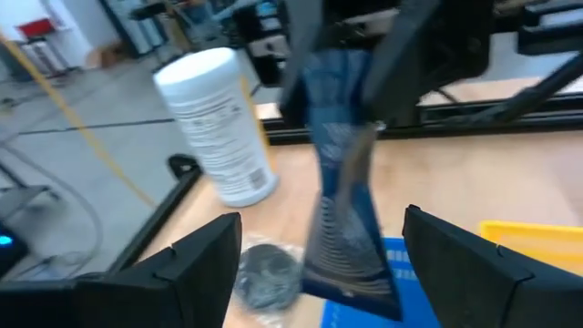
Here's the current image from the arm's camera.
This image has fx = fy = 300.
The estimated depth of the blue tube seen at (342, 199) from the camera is 0.3 ft.
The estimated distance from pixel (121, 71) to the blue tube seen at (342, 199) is 20.3 ft.
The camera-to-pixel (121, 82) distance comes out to 15.6 ft.
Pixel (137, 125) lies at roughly 10.5 ft from the camera.
